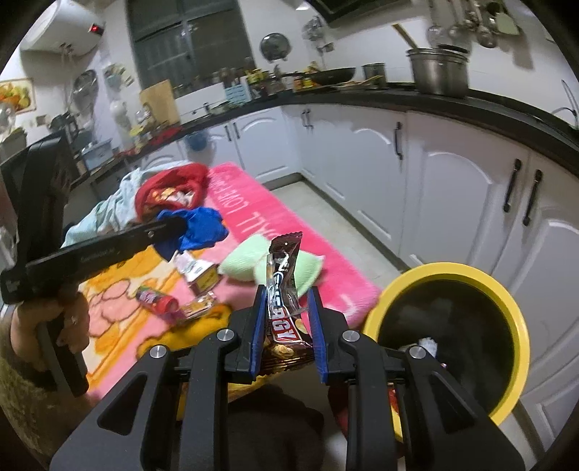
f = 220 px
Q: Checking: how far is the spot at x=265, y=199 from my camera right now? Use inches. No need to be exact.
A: approximately 20 in
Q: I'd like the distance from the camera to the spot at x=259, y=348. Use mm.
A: approximately 78 mm
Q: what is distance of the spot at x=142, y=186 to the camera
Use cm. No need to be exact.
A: approximately 52 cm
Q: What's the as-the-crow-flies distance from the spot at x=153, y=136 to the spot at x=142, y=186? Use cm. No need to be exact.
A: approximately 156 cm
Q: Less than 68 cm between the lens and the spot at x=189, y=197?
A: yes
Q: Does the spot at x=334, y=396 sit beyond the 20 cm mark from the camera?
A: yes
